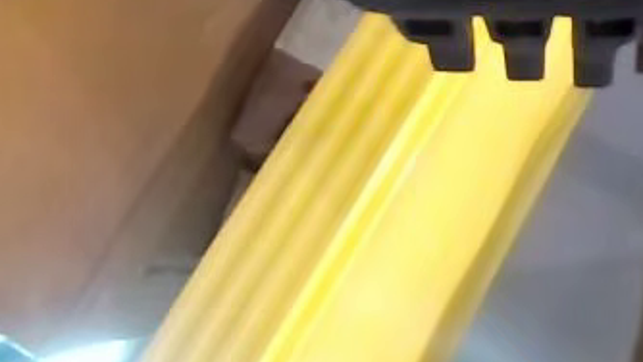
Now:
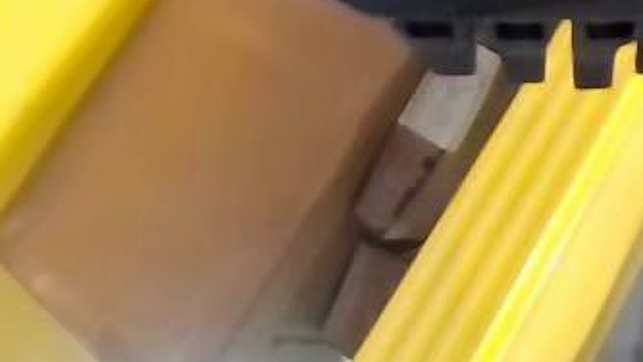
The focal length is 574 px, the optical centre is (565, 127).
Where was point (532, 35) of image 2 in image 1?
on the gripper
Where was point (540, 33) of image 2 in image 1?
on the gripper
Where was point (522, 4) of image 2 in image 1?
on the gripper
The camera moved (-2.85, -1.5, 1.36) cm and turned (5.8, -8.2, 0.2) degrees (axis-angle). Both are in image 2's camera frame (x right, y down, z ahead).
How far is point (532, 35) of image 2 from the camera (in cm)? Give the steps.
Match in image 1: it moves with the camera, so can't triangulate
Depth by eye: about 12.0 cm
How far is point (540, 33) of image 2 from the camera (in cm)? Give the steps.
Match in image 1: it moves with the camera, so can't triangulate
Depth by eye: about 12.1 cm
